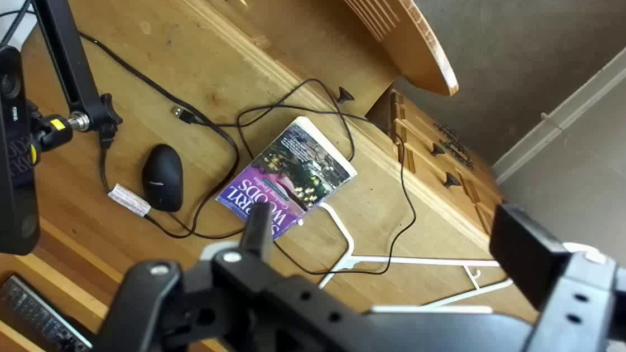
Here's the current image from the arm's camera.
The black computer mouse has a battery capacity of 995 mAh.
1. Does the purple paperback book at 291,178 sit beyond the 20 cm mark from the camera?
Yep
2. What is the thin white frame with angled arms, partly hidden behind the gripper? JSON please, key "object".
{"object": "clothes hanger"}
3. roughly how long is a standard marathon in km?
About 42.2 km
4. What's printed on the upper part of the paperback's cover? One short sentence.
It has a picture with yellow flowers and greenery.
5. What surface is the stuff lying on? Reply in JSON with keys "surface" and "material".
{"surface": "desk or tabletop", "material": "wood"}
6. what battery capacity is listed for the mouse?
995 mAh
